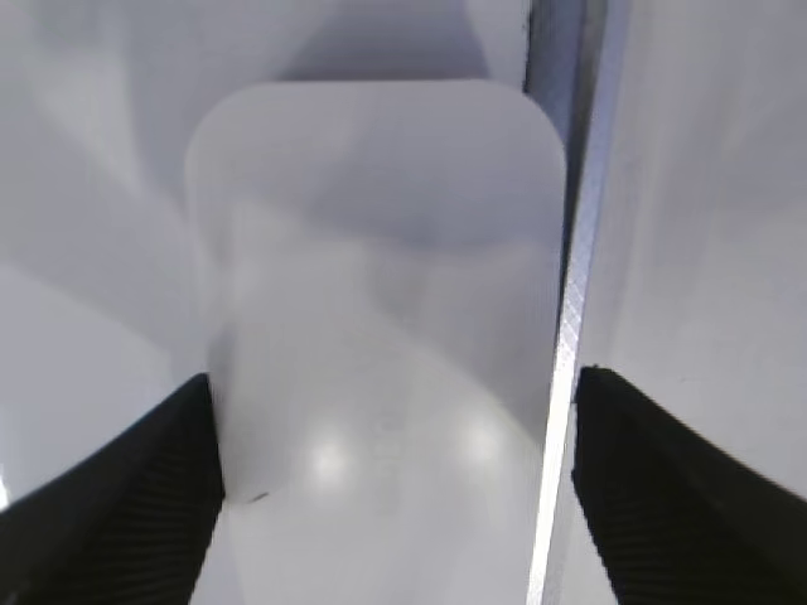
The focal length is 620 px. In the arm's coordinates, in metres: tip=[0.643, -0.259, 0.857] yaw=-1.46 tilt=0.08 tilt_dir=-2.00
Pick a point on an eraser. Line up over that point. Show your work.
Eraser: at (380, 328)
Going straight down, the gripper lands at: (400, 409)
Offset right in the image ≈ -0.004 m
Offset up in the image ≈ 0.022 m
Image right, in the arm's axes = (cos(yaw), sin(yaw)) = (cos(-1.46), sin(-1.46)) = (0.111, -0.994)
Image up, in the arm's axes = (-sin(yaw), cos(yaw)) = (0.994, 0.111)
Move = offset right · image right + offset up · image up = -0.004 · (0.111, -0.994) + 0.022 · (0.994, 0.111) = (0.021, 0.006) m
New position = tip + move = (0.643, -0.259) + (0.021, 0.006) = (0.664, -0.253) m
Length of the move = √(0.021² + 0.006²) = 0.022 m
Already lined up (within 0.02 m)? 0.022 ≥ 0.02, so no
